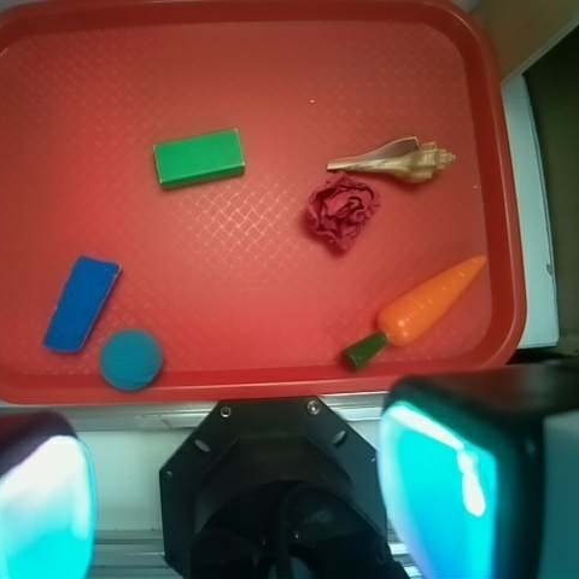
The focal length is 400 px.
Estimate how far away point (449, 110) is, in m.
0.30
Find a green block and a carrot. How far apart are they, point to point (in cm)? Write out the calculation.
Green block: at (197, 158), depth: about 28.2 cm
Carrot: at (422, 311), depth: about 27.0 cm
Difference across the image: about 19.0 cm
Depth difference = 28.2 - 27.0 = 1.2 cm
Total distance = sqrt(difference across the image^2 + depth difference^2) = sqrt(19.0^2 + 1.2^2) = 19.0 cm
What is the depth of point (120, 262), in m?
0.28
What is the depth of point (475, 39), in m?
0.29
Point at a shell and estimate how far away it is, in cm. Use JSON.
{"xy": [395, 158], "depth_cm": 28.4}
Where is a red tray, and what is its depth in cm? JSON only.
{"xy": [237, 50], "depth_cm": 29.7}
